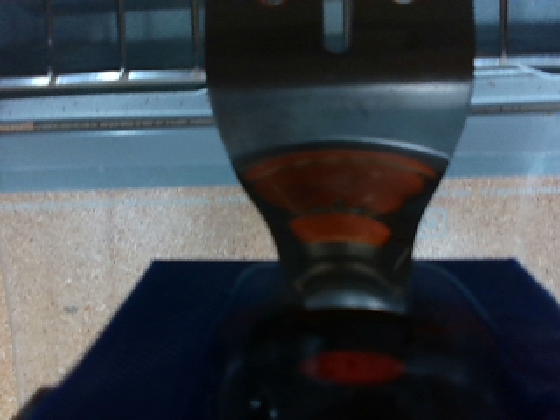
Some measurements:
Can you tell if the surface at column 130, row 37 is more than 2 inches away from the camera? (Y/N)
Y.
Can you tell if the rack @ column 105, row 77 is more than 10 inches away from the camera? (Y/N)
N.
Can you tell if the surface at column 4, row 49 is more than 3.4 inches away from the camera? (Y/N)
Y.
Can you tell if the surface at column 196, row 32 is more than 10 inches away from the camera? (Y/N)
N.
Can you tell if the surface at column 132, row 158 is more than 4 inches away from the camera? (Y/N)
Y.
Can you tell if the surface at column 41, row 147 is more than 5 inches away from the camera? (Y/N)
Y.
